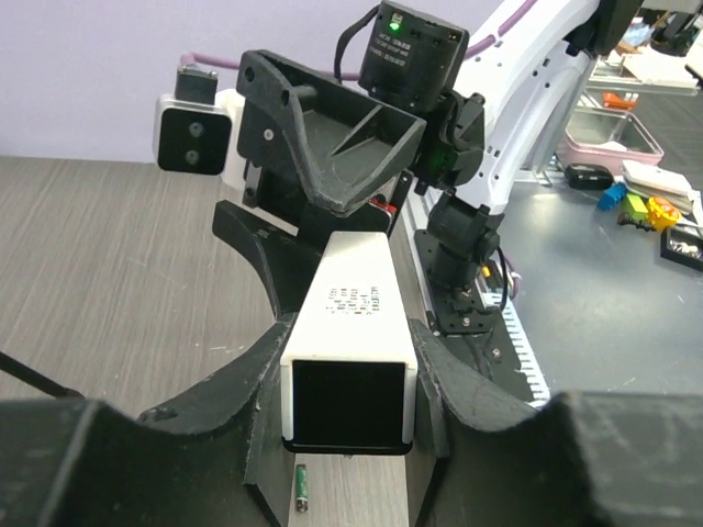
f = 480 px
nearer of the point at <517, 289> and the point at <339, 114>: The point at <339, 114>.
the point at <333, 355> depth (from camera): 10.0 cm.
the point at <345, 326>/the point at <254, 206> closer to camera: The point at <345, 326>.
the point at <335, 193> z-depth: 17.7 cm.
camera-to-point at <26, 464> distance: 3.2 cm.
